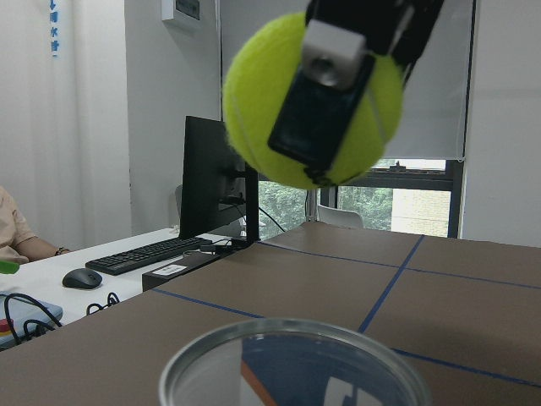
What distance is the spot at (150,42) from the camera at (centimeters)? Return JSON. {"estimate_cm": 239.4}
The spot at (202,290) or the spot at (458,371), farther from camera? Return JSON. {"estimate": "spot at (202,290)"}
In three-dimensional space, how far apart are the spot at (265,110) and the spot at (458,371) (centimeters)? Return JSON. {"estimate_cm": 47.6}
Seen from the camera, which is farther off, the spot at (337,169) or the spot at (102,90)? Return JSON. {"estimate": "spot at (102,90)"}
camera to the spot at (265,110) longer than camera to the spot at (183,320)? Return JSON. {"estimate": false}
What's the spatial distance between the spot at (102,90) and the spot at (150,42) (centimeters)? Return JSON. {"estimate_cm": 41.9}
